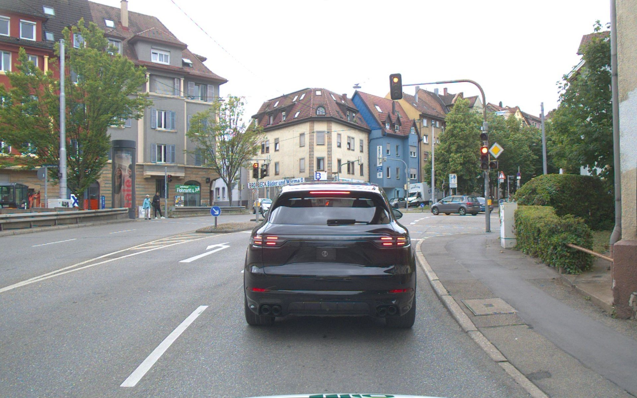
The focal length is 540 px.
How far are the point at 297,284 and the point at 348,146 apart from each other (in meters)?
69.1

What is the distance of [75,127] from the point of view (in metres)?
29.6

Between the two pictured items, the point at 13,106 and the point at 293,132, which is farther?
the point at 293,132

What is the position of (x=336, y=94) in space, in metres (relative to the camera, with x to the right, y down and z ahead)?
(1.89, -13.85, 76.91)

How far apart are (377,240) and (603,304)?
3260 millimetres

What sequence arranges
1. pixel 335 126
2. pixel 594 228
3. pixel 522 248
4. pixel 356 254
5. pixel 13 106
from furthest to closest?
pixel 335 126, pixel 13 106, pixel 522 248, pixel 594 228, pixel 356 254

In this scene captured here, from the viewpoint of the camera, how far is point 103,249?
14.7 metres

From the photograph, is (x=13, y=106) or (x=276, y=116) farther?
(x=276, y=116)

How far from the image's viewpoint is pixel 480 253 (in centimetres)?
1226

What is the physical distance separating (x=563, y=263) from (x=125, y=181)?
2987 cm

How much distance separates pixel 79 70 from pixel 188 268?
22.7 meters

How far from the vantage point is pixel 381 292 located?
5572 mm

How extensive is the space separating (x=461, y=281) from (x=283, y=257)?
13.6ft

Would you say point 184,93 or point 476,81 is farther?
point 184,93

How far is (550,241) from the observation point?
9.33 meters

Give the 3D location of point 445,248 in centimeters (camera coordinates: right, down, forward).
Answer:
(315, 129, 1384)

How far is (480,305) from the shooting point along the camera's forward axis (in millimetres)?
7036

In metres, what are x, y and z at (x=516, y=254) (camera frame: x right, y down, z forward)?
(4.21, 1.22, 11.69)

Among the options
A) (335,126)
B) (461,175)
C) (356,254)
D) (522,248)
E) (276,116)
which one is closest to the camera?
(356,254)

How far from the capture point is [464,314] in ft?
22.0

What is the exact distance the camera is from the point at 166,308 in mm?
7086

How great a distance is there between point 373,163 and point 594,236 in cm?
6998

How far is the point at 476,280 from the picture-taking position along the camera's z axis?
28.7 ft
